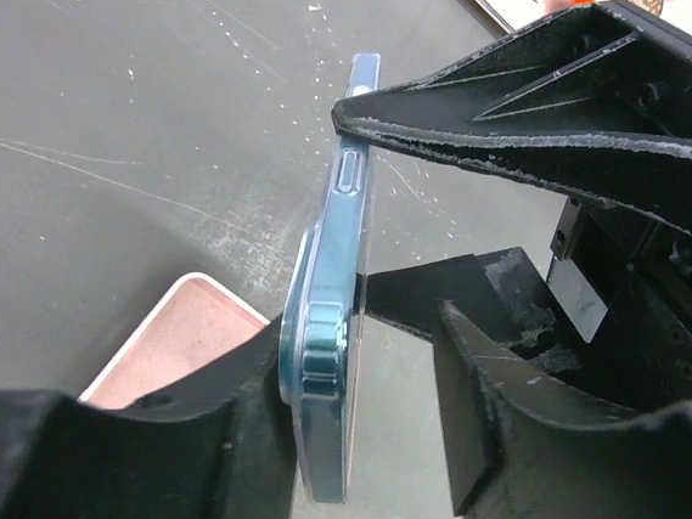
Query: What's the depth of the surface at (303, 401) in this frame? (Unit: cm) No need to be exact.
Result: Estimated at 9 centimeters.
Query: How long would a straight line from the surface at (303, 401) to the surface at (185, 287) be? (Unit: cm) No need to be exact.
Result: Straight line: 22 centimeters.
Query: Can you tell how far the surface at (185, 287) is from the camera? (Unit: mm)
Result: Depth: 290 millimeters.
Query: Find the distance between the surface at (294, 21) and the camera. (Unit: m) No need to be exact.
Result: The depth is 0.37 meters.
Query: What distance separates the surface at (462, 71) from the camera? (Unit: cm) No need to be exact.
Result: 13 centimeters or so.
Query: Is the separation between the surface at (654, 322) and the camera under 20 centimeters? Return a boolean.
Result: true
